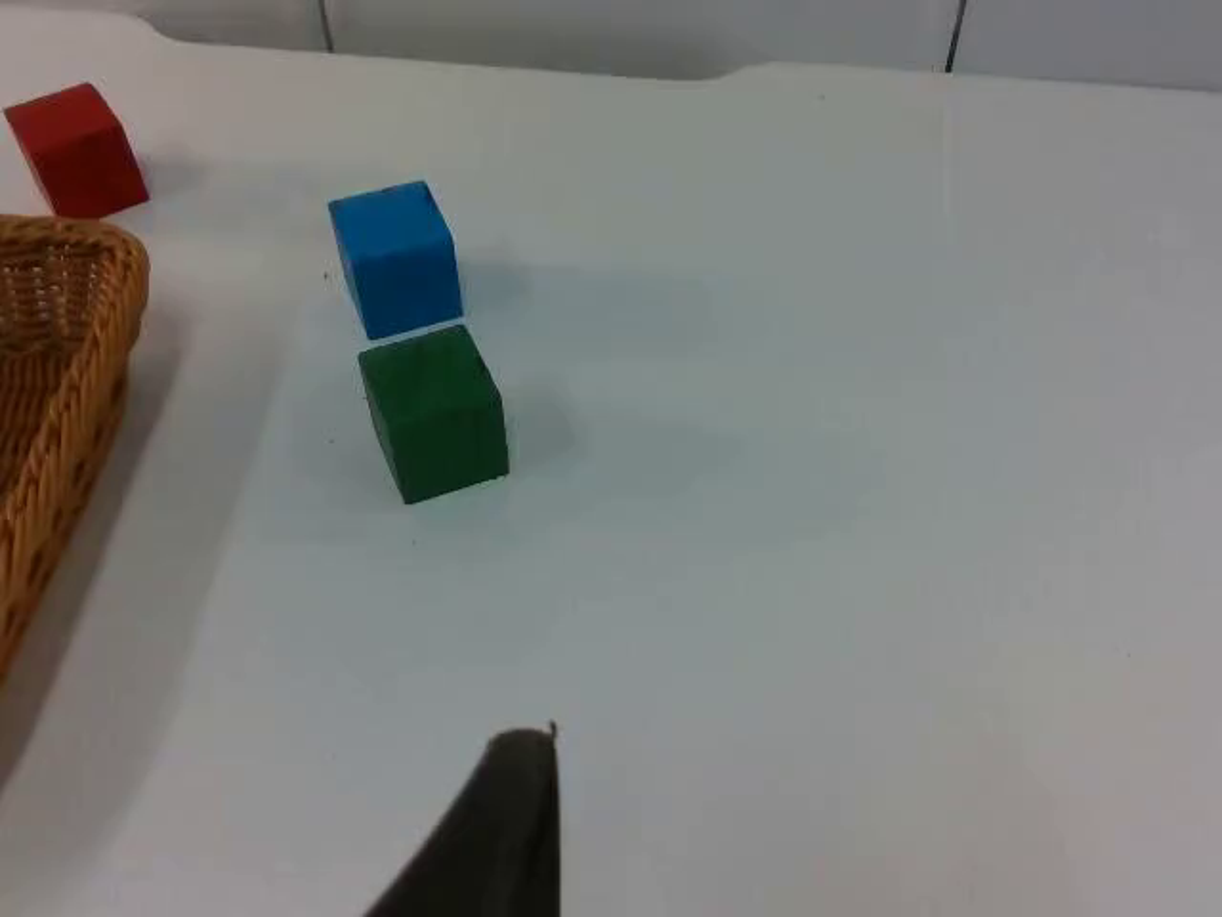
Input: If you sort the red cube at (69,134) and the green cube at (434,400) by negative x ascending, which is at index 0, the red cube at (69,134) or the green cube at (434,400)?
Output: The green cube.
Input: Rotate the picture so its right edge becomes the top. Is the red cube at (69,134) now above or below the green cube at (434,400)?
Output: Below.
